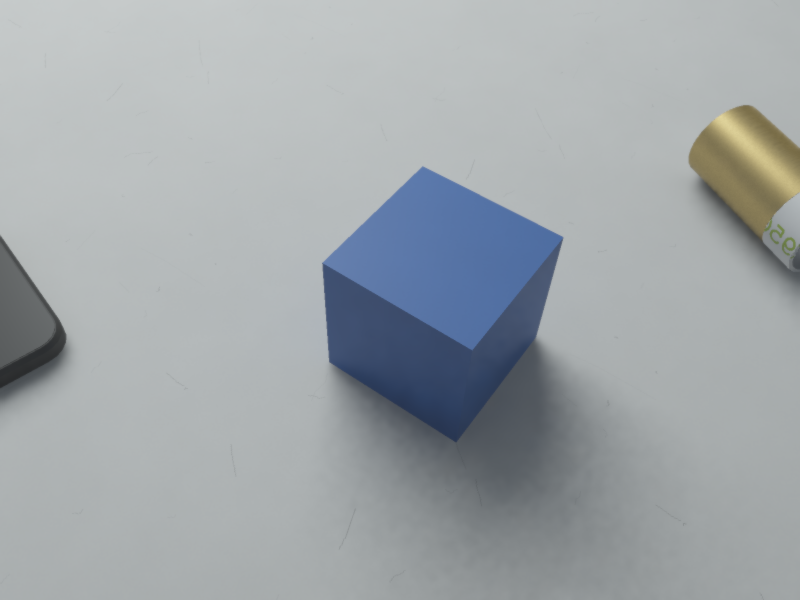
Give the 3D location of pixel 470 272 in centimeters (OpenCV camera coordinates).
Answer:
(2.1, -0.8, 23.8)

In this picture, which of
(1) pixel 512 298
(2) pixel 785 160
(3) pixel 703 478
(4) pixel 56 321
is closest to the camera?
(1) pixel 512 298

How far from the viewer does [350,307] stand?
0.246 m

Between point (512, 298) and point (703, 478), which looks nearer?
point (512, 298)

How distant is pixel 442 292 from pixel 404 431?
0.055 m

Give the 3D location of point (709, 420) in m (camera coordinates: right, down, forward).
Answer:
(0.102, 0.040, 0.270)

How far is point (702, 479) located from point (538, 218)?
0.119 m

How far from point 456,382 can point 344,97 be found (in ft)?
0.588

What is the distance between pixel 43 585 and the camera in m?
0.230

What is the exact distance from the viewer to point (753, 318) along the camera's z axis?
297 millimetres

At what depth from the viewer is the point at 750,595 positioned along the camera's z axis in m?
0.234

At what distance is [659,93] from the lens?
14.83 inches

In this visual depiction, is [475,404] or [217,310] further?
[217,310]

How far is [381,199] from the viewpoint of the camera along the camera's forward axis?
329 millimetres

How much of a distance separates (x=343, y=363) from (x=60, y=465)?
0.307 ft

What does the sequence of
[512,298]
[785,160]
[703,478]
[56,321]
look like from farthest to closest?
1. [785,160]
2. [56,321]
3. [703,478]
4. [512,298]

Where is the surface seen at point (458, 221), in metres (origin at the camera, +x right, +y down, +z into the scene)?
(0.018, -0.024, 0.251)

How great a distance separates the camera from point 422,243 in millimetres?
245

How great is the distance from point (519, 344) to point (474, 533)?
0.064 metres

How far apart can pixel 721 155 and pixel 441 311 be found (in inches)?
6.05

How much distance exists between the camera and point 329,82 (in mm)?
375

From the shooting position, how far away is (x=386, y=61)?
386mm
